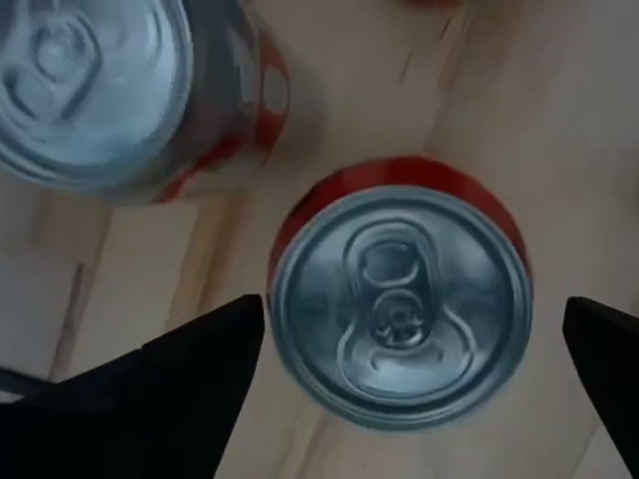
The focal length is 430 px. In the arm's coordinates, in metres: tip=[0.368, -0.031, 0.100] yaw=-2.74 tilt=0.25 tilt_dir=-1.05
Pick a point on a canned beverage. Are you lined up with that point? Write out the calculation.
Canned beverage: pixel (400, 286)
Spot straight below the gripper: (418, 318)
Error right in the picture: about -0.005 m
Error up in the picture: about 0.011 m
Picture right, in the arm's axes = (cos(yaw), sin(yaw)) = (cos(-2.74), sin(-2.74)) = (-0.920, -0.391)
Picture up, in the arm's axes = (-sin(yaw), cos(yaw)) = (0.391, -0.920)
Move = error right * picture right + error up * picture up = -0.005 * (-0.920, -0.391) + 0.011 * (0.391, -0.920) = (0.009, -0.008) m
Target = tip + move = (0.368, -0.031) + (0.009, -0.008) = (0.377, -0.039) m
Length of the move = sqrt(0.009^2 + (-0.008)^2) = 0.012 m
Lined up (within 0.02 m)? 0.012 < 0.02, so yes
